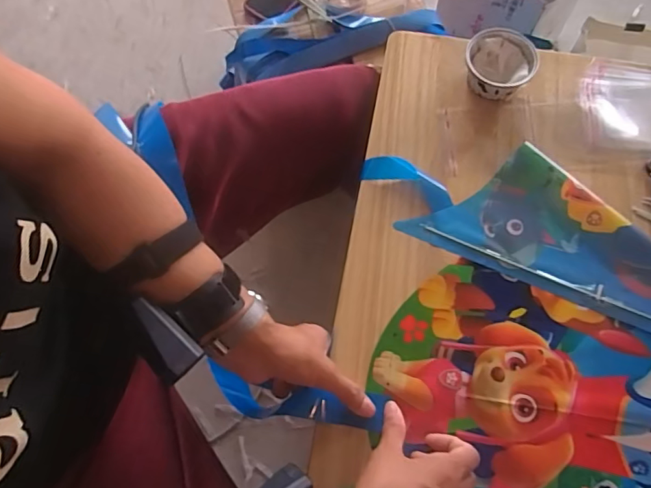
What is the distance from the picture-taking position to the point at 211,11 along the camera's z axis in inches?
52.34

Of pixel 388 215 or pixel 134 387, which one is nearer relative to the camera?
pixel 134 387

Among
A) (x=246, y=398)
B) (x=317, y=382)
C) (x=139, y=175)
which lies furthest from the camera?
(x=246, y=398)

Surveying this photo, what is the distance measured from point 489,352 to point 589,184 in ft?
0.773

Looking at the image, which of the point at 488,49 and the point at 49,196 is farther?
the point at 488,49

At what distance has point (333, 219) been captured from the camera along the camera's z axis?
3.832 feet

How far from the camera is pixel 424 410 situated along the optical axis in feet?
1.613

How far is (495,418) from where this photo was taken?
484mm

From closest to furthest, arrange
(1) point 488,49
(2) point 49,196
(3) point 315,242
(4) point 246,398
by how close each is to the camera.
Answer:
(2) point 49,196, (4) point 246,398, (1) point 488,49, (3) point 315,242

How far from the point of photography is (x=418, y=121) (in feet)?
2.004

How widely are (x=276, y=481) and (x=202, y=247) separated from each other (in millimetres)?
196

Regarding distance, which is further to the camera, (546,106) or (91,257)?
(546,106)

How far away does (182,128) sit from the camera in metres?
0.571

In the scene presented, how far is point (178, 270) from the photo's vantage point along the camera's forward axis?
0.402 meters

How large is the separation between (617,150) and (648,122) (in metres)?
0.060

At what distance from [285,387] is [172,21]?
1190 mm

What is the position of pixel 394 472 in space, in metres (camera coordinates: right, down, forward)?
(0.057, 0.186, 0.402)

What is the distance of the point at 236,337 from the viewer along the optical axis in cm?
42.9

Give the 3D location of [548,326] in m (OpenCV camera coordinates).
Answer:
(0.234, 0.087, 0.516)

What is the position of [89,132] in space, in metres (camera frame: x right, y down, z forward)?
(-0.166, -0.079, 0.355)

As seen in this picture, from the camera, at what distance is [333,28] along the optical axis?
0.916 meters

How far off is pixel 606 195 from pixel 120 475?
0.587 metres

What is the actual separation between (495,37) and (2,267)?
57.0 cm
